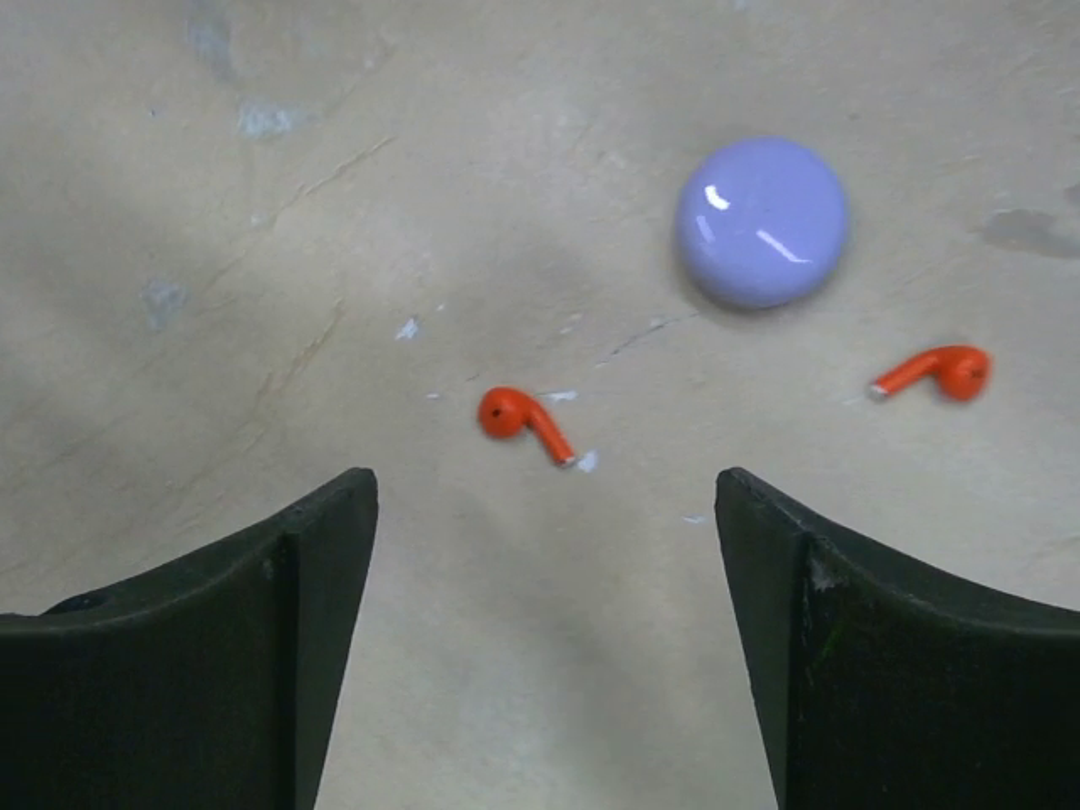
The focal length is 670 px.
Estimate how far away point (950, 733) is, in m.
0.063
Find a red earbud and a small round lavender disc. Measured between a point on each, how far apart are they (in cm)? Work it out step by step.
Red earbud: pixel (957, 367), depth ≈ 19.1 cm
Small round lavender disc: pixel (763, 210), depth ≈ 18.7 cm
Gap in the image plane ≈ 7.3 cm
Depth gap = 19.1 - 18.7 = 0.4 cm
Distance = sqrt(gap in the image plane^2 + depth gap^2) = sqrt(7.3^2 + 0.4^2) = 7.3 cm
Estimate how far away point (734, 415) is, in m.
0.204
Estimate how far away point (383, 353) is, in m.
0.213
